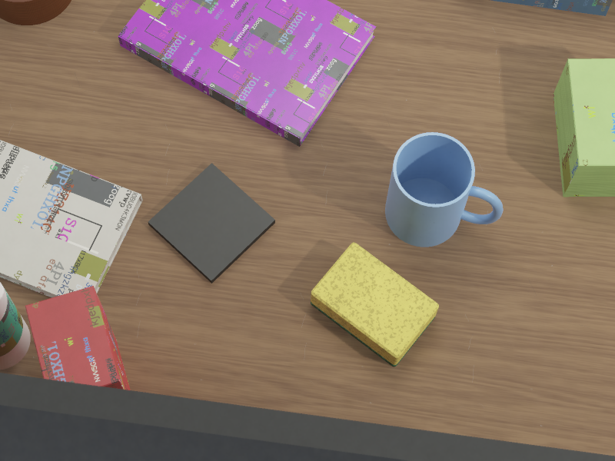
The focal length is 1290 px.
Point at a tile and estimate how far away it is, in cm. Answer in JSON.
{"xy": [211, 223], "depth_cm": 131.6}
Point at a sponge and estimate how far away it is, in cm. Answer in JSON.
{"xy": [373, 304], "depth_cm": 125.8}
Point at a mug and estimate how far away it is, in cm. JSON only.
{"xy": [434, 182], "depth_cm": 134.1}
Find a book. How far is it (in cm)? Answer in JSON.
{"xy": [254, 54], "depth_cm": 137.3}
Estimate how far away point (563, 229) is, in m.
1.328
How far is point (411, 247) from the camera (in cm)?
131.9
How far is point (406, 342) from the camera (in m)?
1.245
